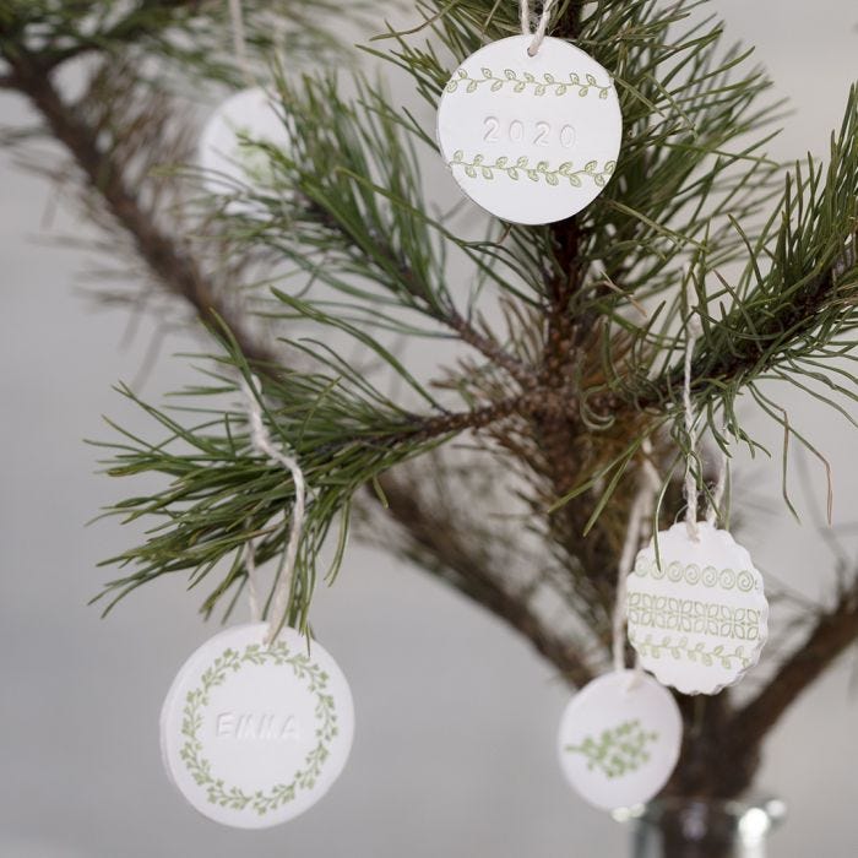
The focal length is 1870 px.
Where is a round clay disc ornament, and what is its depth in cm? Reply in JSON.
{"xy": [256, 726], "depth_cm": 56.8}
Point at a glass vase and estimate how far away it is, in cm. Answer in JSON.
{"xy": [705, 827], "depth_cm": 77.0}
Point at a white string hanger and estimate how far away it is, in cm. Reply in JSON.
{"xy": [298, 515], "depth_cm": 55.6}
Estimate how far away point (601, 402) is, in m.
0.586
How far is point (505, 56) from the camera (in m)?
0.515
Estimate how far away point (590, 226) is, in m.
0.571
